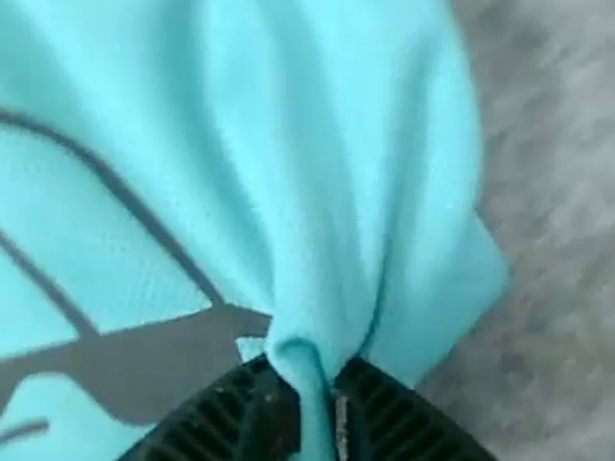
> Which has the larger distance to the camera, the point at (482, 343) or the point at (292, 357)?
point at (482, 343)
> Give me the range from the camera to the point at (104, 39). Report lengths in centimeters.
13.3
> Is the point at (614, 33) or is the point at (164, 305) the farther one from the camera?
point at (164, 305)
